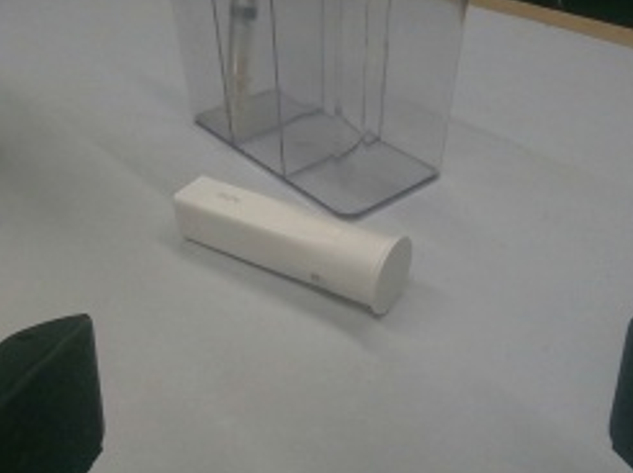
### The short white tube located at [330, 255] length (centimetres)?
8.9 cm.

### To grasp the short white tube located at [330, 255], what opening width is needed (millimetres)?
23 mm.

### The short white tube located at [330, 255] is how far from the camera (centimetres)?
18.0 cm.

